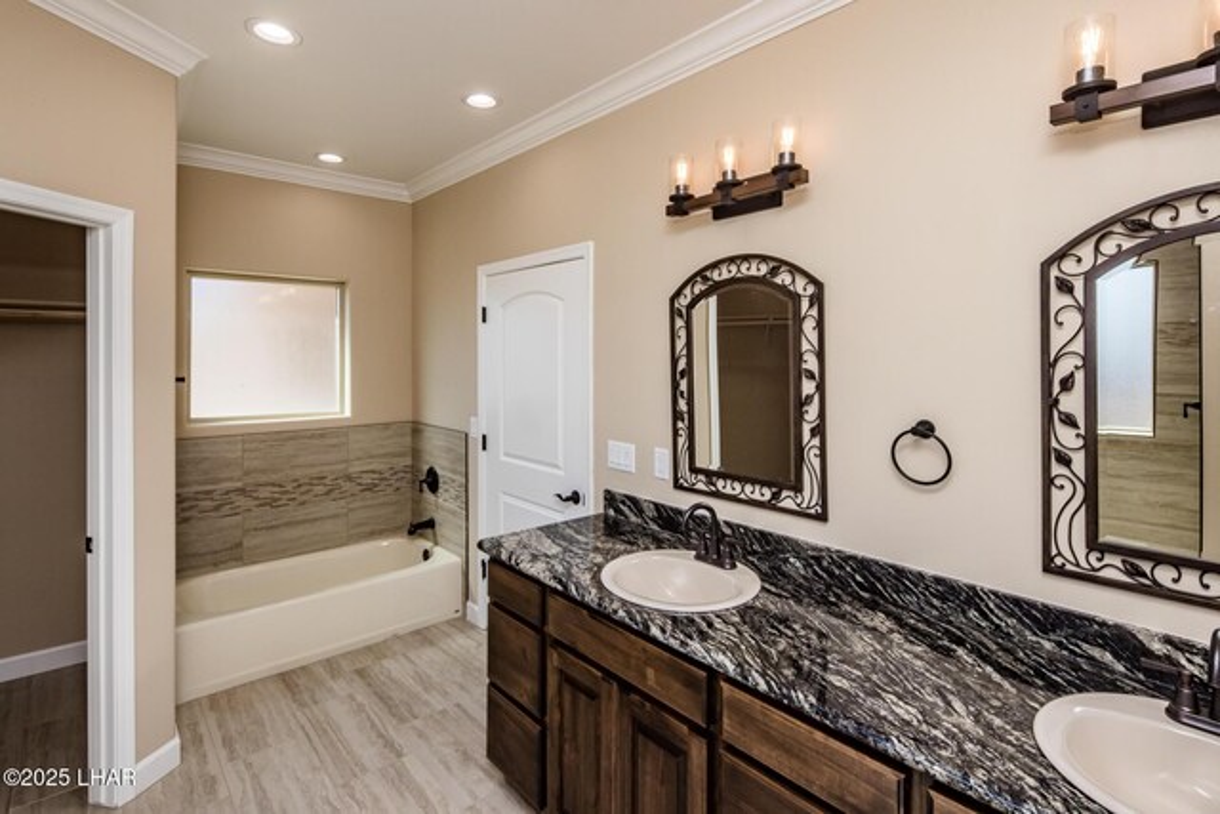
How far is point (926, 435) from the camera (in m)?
1.66
